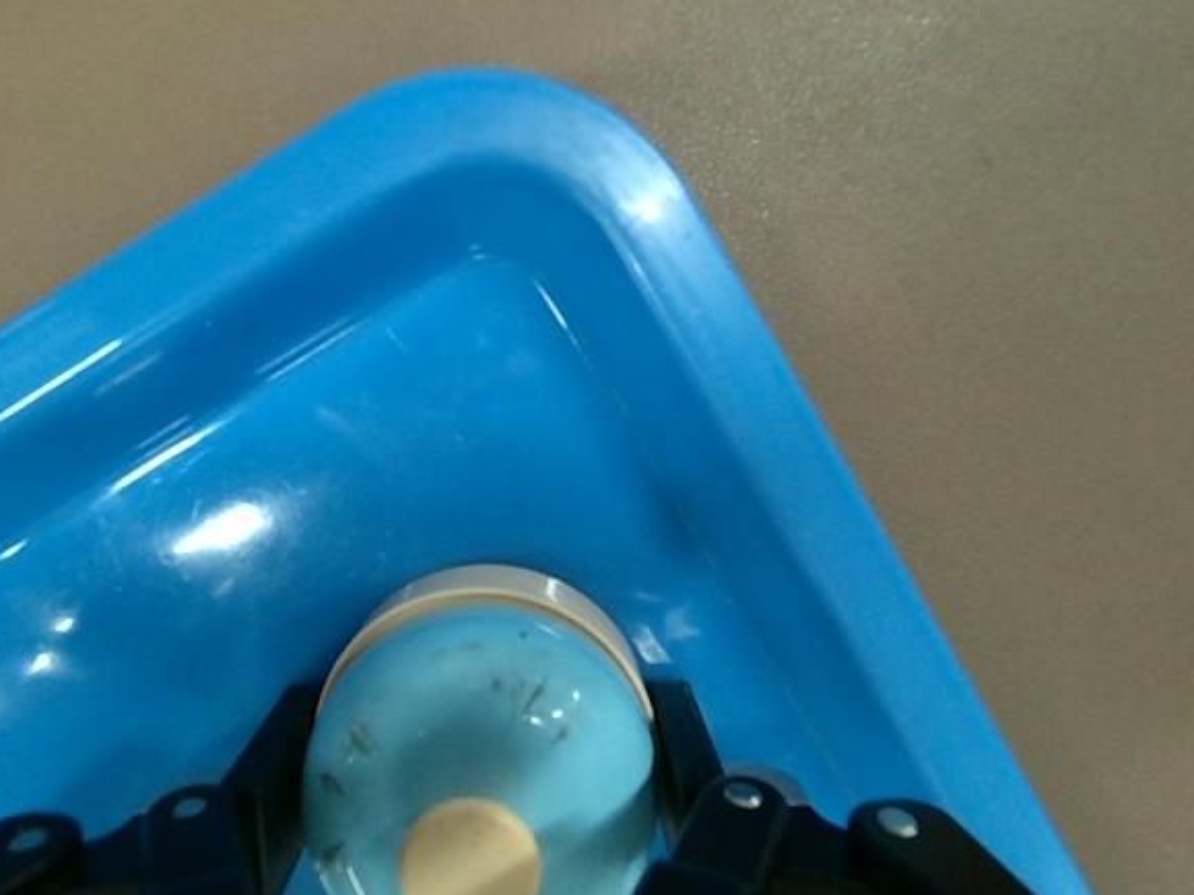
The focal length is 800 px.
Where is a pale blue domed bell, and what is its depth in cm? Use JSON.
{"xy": [483, 741], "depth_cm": 11.4}
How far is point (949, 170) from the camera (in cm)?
14.7
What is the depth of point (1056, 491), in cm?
15.2
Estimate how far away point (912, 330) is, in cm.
14.9
